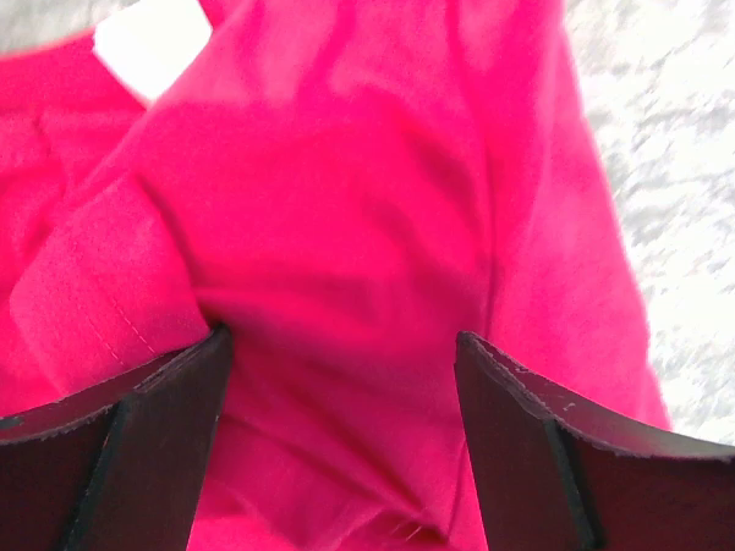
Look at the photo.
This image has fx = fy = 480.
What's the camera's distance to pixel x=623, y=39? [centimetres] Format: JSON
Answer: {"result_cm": 18.0}
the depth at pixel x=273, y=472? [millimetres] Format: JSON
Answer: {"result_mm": 153}
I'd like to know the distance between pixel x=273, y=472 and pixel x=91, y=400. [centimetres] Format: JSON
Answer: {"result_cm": 8.0}
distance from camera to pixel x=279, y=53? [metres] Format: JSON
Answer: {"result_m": 0.143}
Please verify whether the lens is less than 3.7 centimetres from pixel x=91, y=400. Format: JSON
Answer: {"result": false}
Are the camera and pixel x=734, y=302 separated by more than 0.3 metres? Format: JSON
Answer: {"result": false}
